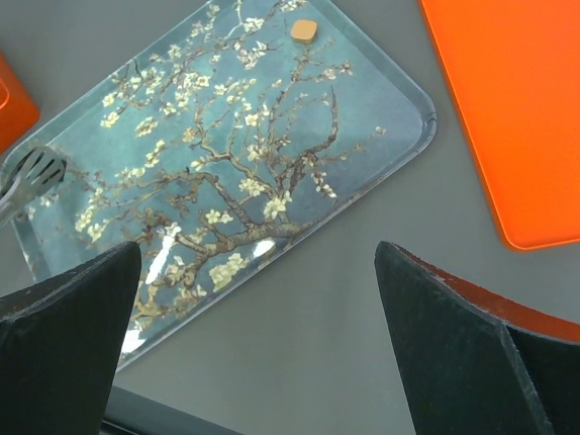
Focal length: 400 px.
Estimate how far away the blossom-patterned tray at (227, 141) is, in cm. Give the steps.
Actual size: about 44.6 cm
Edges: (41, 279), (367, 37)
Size in the image = sqrt((367 - 41)^2 + (279 - 37)^2) = 406 px
Depth = focal length * actual size / size in the image = 400 * 44.6 / 406 = 43.9 cm
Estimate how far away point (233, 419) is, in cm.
36.0
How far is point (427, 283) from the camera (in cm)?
10.2
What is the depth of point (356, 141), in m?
0.403
